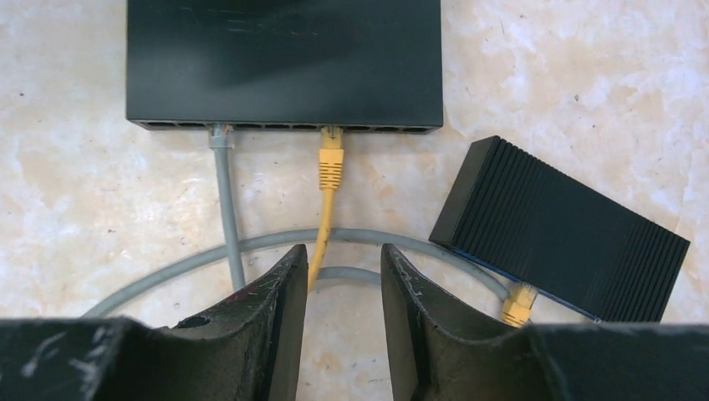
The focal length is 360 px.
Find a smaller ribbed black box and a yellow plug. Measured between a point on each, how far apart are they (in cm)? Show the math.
Smaller ribbed black box: at (525, 221), depth ≈ 19.7 cm
Yellow plug: at (517, 304), depth ≈ 20.5 cm
Offset across the image ≈ 4.8 cm
Depth offset = 20.5 − 19.7 = 0.8 cm
Straight-line distance = √(offset across the image² + depth offset²) = √(4.8² + 0.8²) = 4.9 cm
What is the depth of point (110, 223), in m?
0.19
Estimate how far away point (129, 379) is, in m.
0.03
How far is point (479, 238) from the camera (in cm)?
19.3
